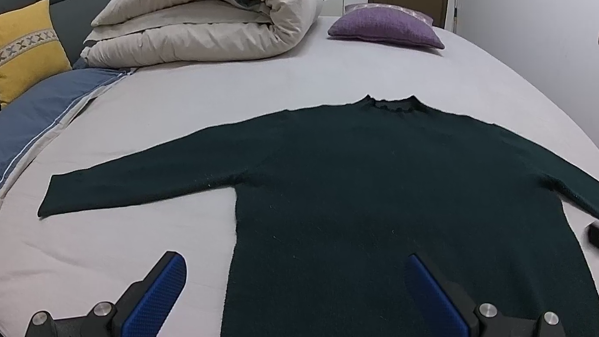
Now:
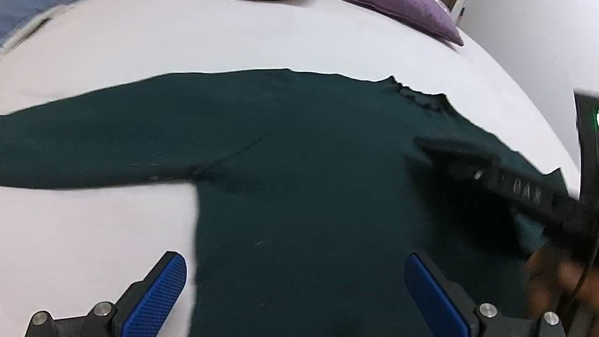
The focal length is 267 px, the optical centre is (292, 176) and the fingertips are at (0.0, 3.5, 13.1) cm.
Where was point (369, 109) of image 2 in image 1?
[351, 125]
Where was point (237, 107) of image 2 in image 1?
[253, 140]
